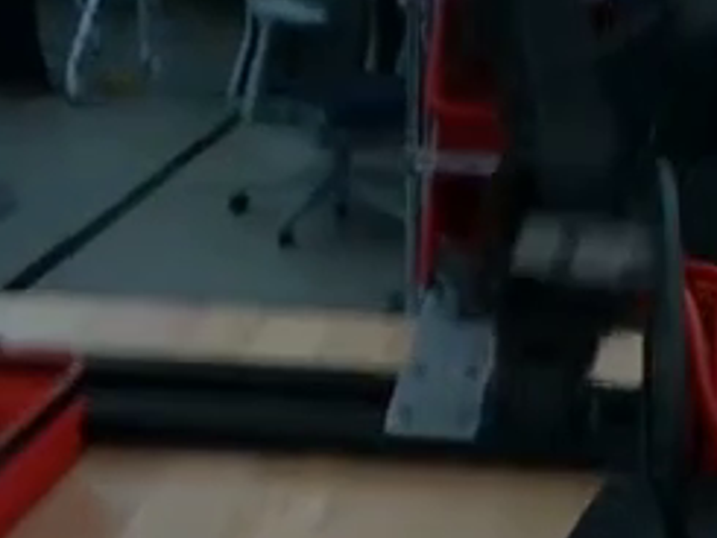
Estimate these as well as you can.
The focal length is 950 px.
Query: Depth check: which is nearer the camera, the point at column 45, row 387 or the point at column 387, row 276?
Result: the point at column 45, row 387
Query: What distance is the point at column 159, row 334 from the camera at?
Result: approx. 65.8 centimetres
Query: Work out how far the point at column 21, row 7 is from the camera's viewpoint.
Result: approx. 435.8 centimetres
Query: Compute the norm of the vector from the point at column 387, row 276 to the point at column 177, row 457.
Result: approx. 222.2 centimetres
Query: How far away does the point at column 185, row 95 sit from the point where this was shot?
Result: approx. 476.1 centimetres
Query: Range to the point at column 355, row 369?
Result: approx. 57.0 centimetres
